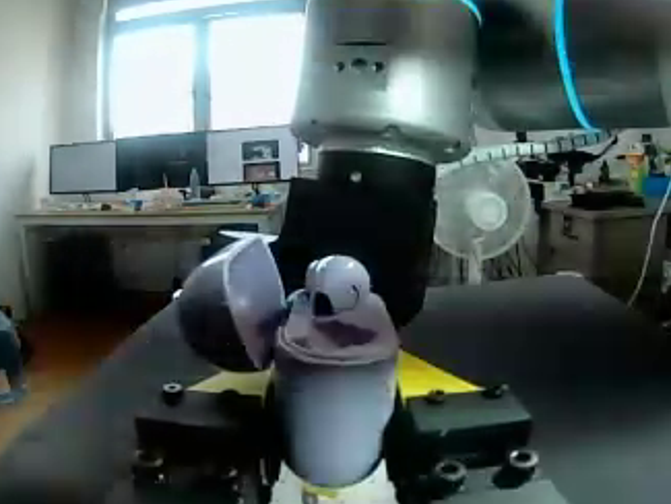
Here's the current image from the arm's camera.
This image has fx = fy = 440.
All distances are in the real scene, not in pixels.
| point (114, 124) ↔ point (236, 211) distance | 159.1 cm |
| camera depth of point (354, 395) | 8.7 cm |
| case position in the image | (333, 405) |
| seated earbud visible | yes |
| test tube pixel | not in view |
